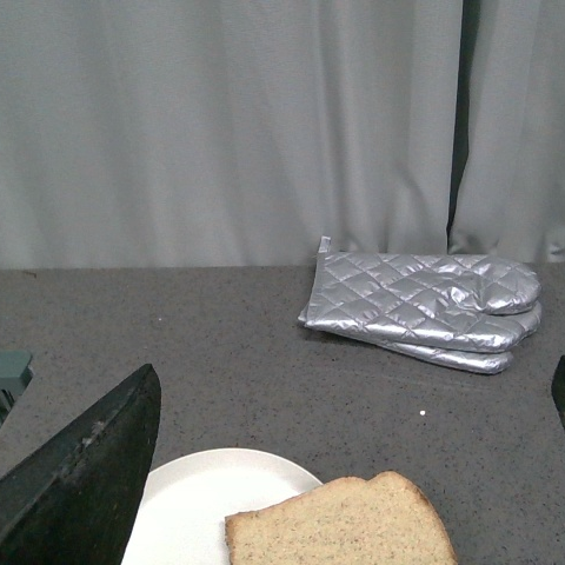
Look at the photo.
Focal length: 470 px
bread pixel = column 343, row 525
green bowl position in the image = Not in the image
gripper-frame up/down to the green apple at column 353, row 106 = No green apple visible
